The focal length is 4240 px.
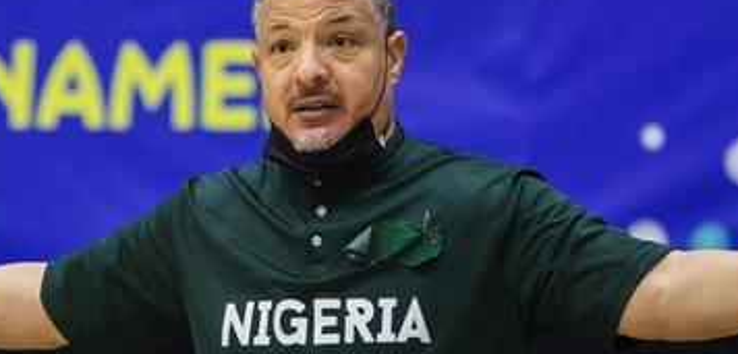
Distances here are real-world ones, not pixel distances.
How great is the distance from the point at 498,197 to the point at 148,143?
10.3 feet

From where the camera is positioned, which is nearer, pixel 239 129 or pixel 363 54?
pixel 363 54

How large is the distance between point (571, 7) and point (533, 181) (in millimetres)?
2639

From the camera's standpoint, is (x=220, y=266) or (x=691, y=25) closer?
(x=220, y=266)

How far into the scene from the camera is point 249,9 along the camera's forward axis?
9.47 meters

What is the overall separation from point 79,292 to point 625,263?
3.83 feet

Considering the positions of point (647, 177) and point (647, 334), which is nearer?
point (647, 334)

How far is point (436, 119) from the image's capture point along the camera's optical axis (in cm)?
924

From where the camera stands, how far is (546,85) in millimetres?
9144

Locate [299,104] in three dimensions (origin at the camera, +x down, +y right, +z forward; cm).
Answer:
(-11, -11, 659)

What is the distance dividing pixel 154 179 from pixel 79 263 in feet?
7.95

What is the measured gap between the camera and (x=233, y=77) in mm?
9470

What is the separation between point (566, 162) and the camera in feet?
29.9

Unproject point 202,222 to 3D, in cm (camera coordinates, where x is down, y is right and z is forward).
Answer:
(7, -26, 671)

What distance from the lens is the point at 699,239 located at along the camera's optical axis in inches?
354

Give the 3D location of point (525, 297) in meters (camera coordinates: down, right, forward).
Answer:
(0.18, 0.23, 6.36)

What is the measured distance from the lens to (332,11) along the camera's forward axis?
6.61 m

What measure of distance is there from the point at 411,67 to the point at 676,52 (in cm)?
60

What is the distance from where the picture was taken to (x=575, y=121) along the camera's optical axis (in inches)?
360

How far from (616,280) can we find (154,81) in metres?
3.44

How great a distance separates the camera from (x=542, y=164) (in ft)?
29.9
